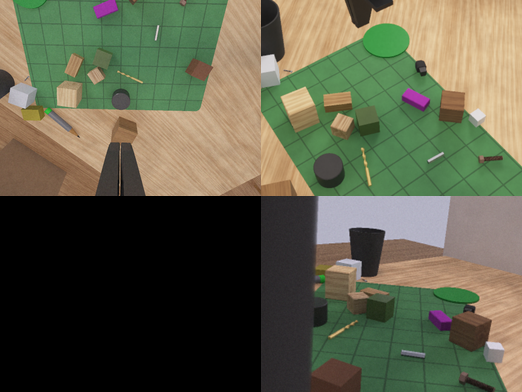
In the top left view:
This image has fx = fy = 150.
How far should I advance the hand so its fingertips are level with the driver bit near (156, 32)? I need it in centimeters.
about 29.5 cm
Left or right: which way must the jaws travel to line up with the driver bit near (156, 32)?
right
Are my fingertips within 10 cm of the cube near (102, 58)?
no
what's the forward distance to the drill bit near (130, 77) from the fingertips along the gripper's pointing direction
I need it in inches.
about 11.8 in
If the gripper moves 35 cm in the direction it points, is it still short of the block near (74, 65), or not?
no
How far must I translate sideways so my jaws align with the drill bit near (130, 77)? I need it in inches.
1.1 in right
